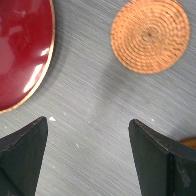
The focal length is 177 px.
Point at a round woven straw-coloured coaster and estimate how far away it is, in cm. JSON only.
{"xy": [150, 36], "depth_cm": 24.7}
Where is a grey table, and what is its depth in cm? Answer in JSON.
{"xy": [92, 81], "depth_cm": 28.6}
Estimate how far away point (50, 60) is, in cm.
26.8
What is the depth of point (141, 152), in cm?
11.1
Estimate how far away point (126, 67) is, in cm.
26.5
